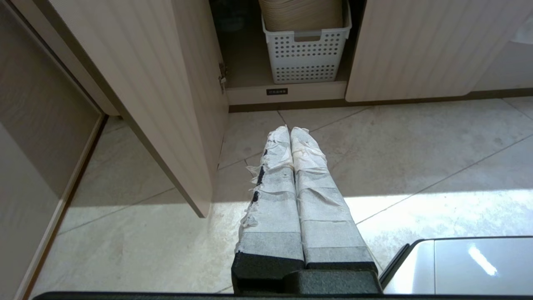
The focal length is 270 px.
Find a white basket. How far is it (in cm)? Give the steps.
Location: (304, 61)
Opposite edges: (269, 53), (344, 42)
Size in pixels = √((344 − 269)² + (53 − 42)²) = 76 px
Physical size ≈ 23.2 cm
Depth = focal length × physical size / size in pixels = 270 × 23.2 / 76 = 82.4 cm
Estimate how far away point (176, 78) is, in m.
0.521
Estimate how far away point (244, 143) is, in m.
0.911
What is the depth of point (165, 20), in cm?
47.4
